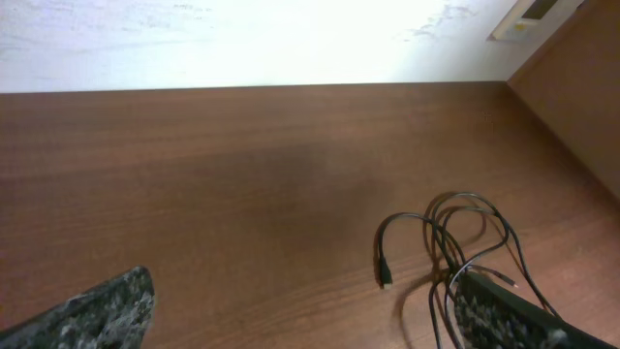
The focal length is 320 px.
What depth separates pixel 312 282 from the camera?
16.44 inches

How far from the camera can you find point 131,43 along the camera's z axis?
45.3cm

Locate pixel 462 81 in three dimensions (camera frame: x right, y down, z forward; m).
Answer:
(0.421, -0.258, 0.866)

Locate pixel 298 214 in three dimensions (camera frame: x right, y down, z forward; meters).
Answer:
(-0.018, 0.059, 0.471)

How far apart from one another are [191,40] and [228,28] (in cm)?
5.9

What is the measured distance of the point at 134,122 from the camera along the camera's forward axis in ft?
1.571

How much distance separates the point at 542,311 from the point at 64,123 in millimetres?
561

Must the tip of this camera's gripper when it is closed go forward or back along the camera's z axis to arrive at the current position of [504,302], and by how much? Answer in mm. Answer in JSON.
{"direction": "back", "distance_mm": 20}

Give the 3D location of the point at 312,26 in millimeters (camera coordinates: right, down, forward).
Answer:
(3, -257, 542)

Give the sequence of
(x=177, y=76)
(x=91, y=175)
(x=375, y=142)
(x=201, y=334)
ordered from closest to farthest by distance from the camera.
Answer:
(x=201, y=334)
(x=91, y=175)
(x=177, y=76)
(x=375, y=142)

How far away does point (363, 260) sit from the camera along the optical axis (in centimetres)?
45.9

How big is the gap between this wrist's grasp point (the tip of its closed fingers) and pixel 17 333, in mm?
65

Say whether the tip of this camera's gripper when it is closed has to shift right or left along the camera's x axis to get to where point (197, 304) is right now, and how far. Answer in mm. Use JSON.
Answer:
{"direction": "left", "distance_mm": 131}

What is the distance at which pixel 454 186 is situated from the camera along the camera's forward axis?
607mm

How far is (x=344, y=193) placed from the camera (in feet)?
1.701

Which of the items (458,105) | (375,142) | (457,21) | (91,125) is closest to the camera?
(91,125)

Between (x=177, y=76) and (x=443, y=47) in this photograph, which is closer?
(x=177, y=76)

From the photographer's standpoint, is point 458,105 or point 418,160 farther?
point 458,105

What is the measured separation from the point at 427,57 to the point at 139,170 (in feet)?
2.104

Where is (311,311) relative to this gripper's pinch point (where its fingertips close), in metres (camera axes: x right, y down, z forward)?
(0.002, 0.139, 0.301)

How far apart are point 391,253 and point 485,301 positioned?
0.414m

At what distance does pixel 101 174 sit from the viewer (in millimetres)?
418

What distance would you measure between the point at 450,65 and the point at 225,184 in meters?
0.641

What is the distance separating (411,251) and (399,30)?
0.428 m

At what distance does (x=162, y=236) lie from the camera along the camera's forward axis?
15.57 inches

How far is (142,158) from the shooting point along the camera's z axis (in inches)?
17.67

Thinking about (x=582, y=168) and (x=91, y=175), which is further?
(x=582, y=168)
